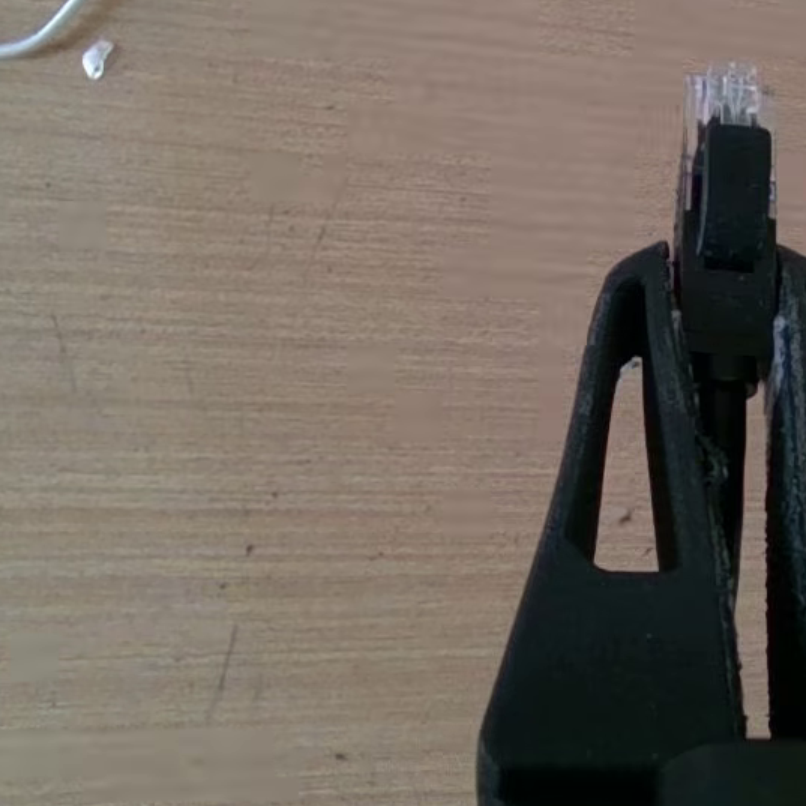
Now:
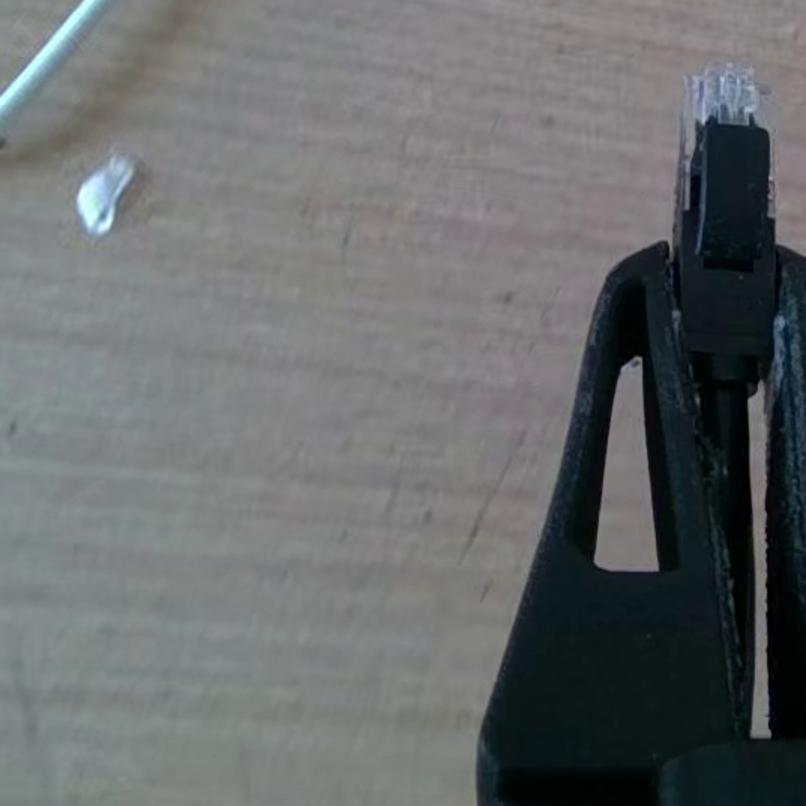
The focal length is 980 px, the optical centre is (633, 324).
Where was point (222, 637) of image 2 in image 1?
[171, 288]
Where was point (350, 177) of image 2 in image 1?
[238, 46]
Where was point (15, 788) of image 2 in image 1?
[53, 369]
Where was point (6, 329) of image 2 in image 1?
[45, 125]
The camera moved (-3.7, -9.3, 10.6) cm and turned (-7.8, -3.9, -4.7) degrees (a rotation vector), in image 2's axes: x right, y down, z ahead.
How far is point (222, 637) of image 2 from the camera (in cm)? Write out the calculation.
In image 1: (171, 288)
Lens distortion: small
Without the rotation = (171, 288) rotated by (7.8, 3.9, 4.7) degrees = (253, 121)
Parallax in y = 121 - 637 = -516 px
Pixels from centre = 121 - 324 = -203 px
Depth = (focal length × move down - pixels from centre × move ahead) / parallax = (980 × (-9.3) - (-203) × 10.6) / (-516) = (-9114 - (-2151.8)) / (-516) = -6962.2 / (-516) = 13.5 cm
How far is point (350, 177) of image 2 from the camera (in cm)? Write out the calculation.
In image 1: (238, 46)
Lens distortion: small
Without the rotation = (238, 46) rotated by (7.8, 3.9, 4.7) degrees = (326, -126)
Parallax in y = -126 - 177 = -303 px
Pixels from centre = -126 - 324 = -450 px
Depth = (focal length × move down - pixels from centre × move ahead) / parallax = (980 × (-9.3) - (-450) × 10.6) / (-303) = (-9114 - (-4770)) / (-303) = -4344 / (-303) = 14.3 cm
